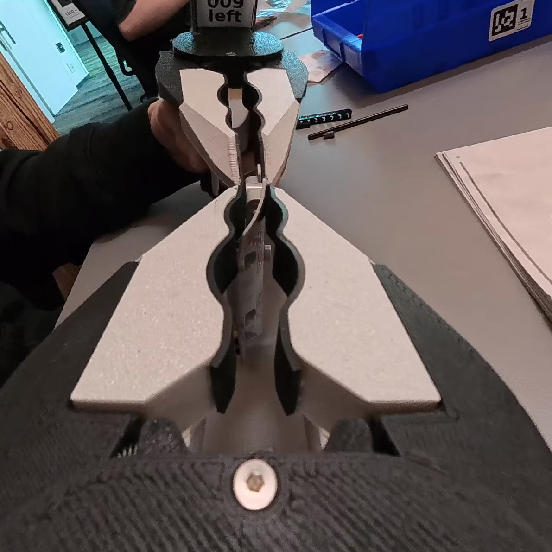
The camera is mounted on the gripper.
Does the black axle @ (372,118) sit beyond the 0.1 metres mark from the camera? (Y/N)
Y.

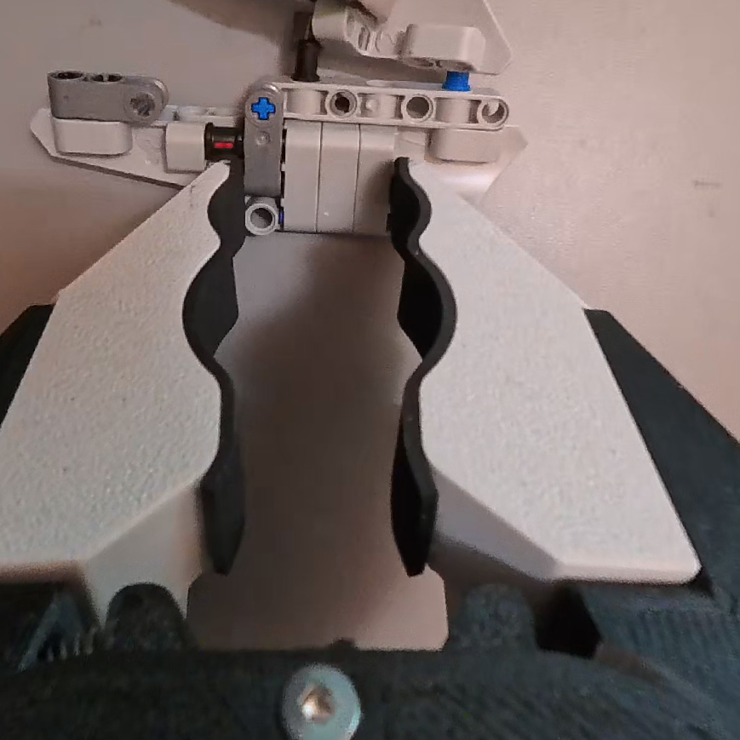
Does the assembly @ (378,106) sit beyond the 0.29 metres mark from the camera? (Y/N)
N.

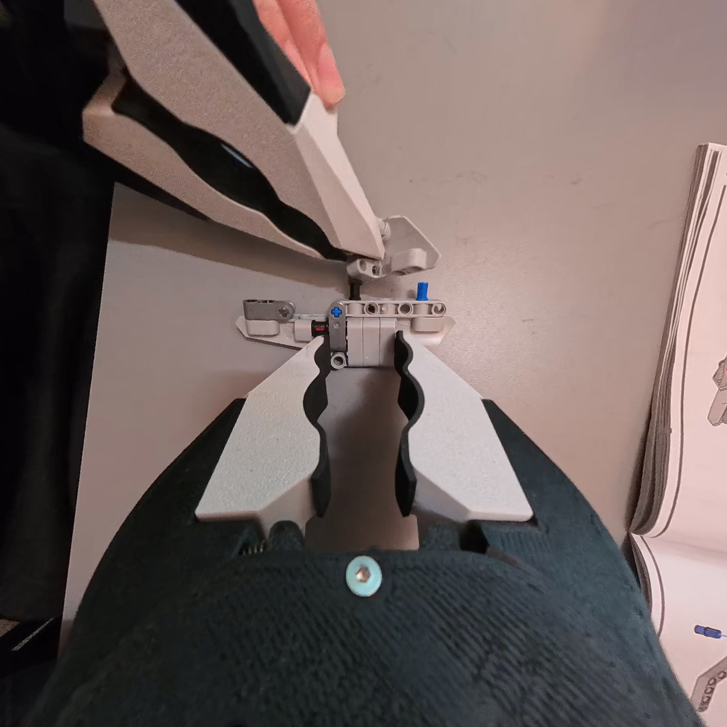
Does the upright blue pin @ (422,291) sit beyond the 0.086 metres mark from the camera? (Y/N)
Y.

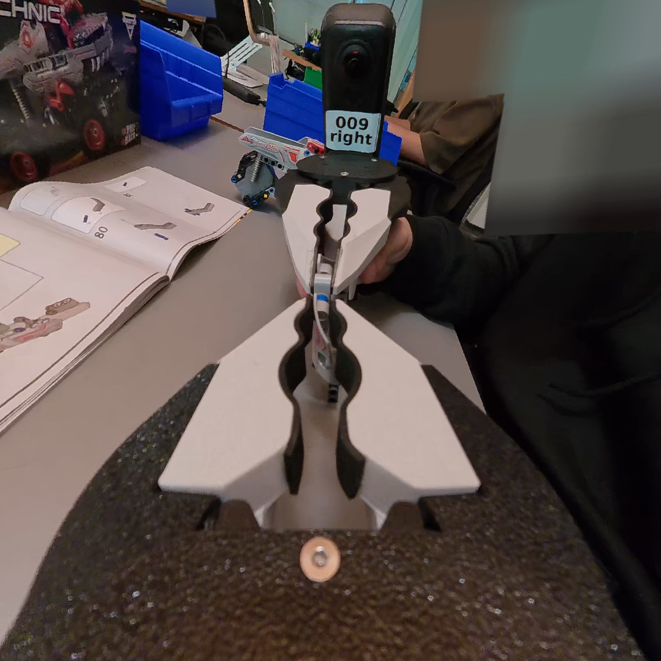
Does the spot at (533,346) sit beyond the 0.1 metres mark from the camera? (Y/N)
Y.

